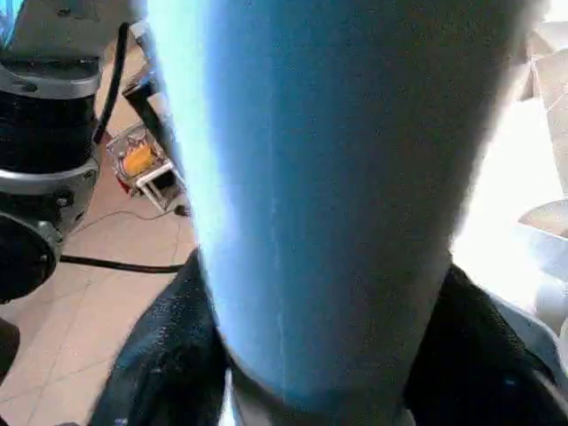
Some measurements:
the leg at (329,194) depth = 4 cm
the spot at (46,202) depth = 23 cm
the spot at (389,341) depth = 6 cm
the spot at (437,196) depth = 5 cm
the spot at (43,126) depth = 21 cm
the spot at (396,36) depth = 3 cm
